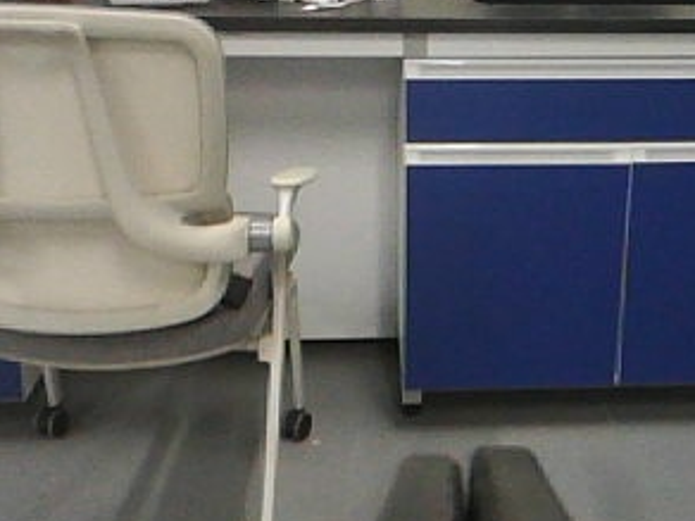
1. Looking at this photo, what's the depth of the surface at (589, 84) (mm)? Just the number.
1912
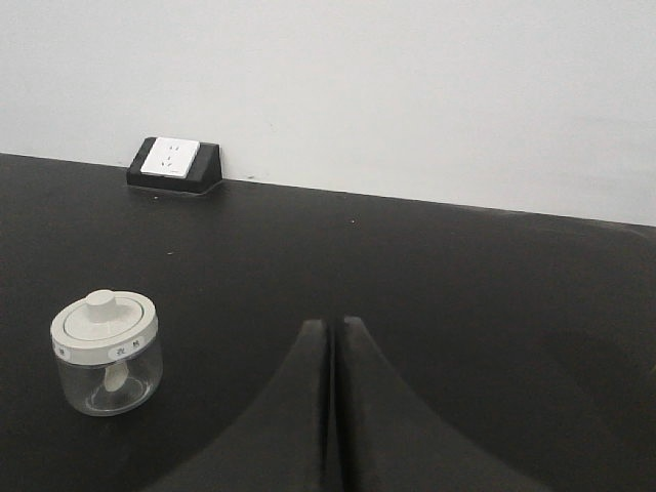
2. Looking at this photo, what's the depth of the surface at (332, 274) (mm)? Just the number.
659
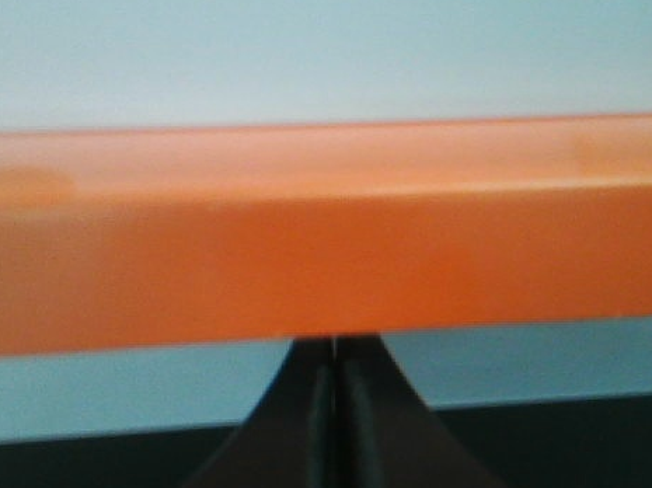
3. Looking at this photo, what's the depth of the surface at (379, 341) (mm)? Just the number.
108
